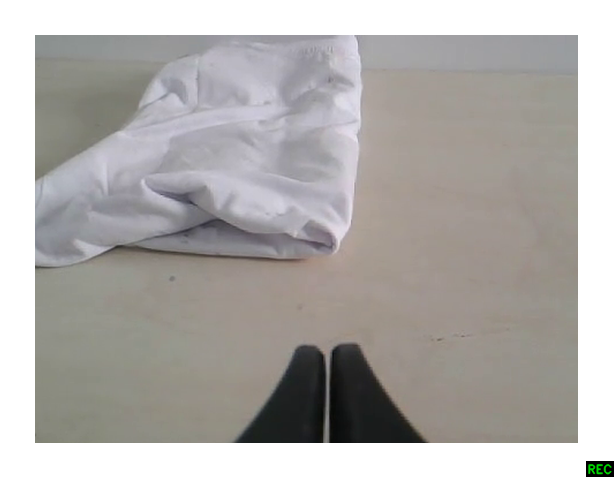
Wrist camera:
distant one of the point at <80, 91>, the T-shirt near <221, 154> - the point at <80, 91>
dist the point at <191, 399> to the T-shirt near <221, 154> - 0.20 metres
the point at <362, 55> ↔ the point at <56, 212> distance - 0.37 metres
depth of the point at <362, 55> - 0.63 metres
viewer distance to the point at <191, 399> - 0.31 metres
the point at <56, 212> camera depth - 0.42 metres
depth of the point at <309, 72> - 0.55 metres
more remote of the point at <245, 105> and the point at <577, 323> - the point at <245, 105>
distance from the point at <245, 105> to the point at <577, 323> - 0.33 metres
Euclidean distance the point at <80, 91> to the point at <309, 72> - 0.25 metres
